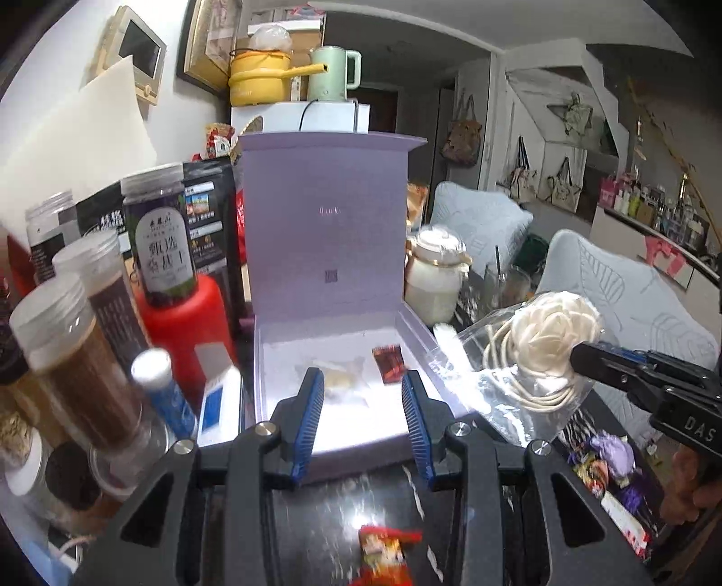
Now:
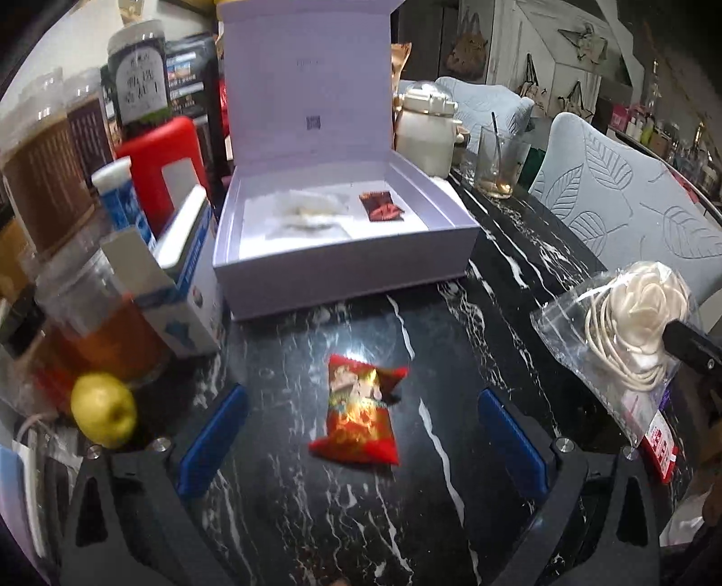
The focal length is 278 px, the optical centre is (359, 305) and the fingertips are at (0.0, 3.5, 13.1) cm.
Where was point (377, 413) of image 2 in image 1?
[400, 569]
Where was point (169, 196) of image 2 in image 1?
[201, 369]
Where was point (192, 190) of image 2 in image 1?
[228, 373]
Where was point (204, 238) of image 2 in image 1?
[244, 423]
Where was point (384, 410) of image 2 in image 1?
[404, 566]
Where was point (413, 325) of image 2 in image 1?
[422, 490]
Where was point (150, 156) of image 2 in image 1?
[181, 332]
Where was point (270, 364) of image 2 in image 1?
[310, 526]
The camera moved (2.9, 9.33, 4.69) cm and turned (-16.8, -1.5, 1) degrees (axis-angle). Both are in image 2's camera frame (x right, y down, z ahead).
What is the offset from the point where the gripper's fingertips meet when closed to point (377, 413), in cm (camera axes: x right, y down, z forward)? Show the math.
Same point in image 1: (400, 569)
Lens distortion: too large to triangulate
Depth ≈ 14.1 cm
Right of the camera ≈ 1.0 cm
Down from the camera ≈ 5.8 cm
Offset = (right, down, depth) - fingertips = (1.0, 5.8, 14.1) - (0.0, 3.5, 13.1) = (1.0, 2.3, 1.0) cm
Between the fingers? no
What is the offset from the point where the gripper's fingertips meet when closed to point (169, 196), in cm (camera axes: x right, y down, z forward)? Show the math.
Same point in image 1: (201, 369)
Lens distortion: too large to triangulate
Depth ≈ 19.0 cm
Right of the camera ≈ -16.9 cm
Down from the camera ≈ -9.6 cm
Offset = (right, down, depth) - fingertips = (-16.9, -9.6, 19.0) - (0.0, 3.5, 13.1) = (-16.9, -13.1, 5.9) cm
Between the fingers? no
